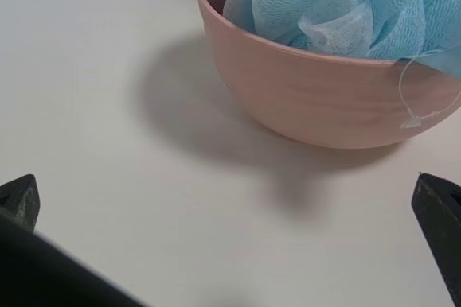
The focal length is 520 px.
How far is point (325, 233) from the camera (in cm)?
23.2
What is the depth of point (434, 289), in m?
0.21
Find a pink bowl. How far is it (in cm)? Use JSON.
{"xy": [325, 98], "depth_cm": 20.5}
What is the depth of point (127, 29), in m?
0.37
